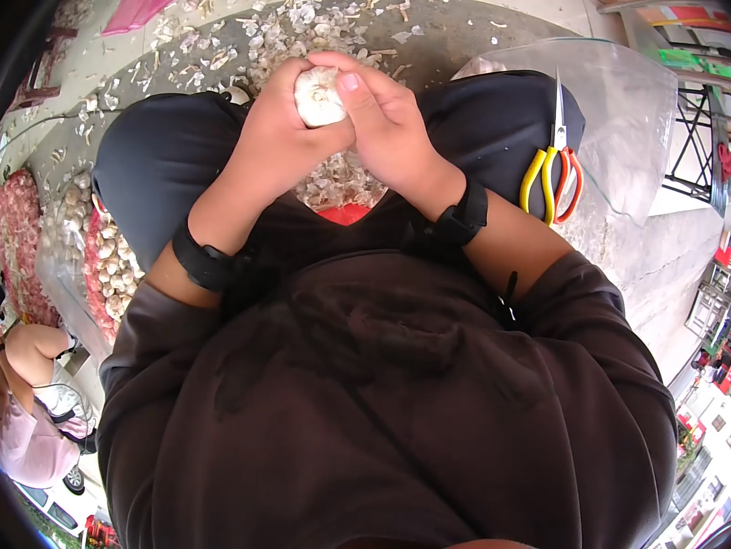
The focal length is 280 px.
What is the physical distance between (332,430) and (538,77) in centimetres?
38.7

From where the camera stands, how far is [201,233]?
0.197 metres

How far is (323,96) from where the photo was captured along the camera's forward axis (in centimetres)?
17.1

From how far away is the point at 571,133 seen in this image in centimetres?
22.2

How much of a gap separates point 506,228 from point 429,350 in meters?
0.141

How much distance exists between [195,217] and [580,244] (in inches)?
48.44

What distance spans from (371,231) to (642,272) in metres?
1.781

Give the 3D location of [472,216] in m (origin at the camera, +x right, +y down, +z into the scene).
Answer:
(0.089, -0.049, 0.221)

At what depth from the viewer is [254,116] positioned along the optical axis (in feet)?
0.581

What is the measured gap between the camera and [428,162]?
0.208 meters

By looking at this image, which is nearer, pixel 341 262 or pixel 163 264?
pixel 163 264

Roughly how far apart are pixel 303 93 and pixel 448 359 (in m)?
0.212

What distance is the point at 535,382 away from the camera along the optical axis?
0.130 m

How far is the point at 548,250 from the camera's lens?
23.4 centimetres

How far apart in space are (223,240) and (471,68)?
23.63 inches

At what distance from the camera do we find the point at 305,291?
0.774 feet

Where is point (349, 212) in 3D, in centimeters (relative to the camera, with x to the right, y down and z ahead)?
(-3.9, -15.2, 67.7)

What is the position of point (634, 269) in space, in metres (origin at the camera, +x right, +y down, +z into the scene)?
(1.508, -0.025, 1.038)

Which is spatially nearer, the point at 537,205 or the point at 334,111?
the point at 334,111

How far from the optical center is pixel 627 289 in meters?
1.111
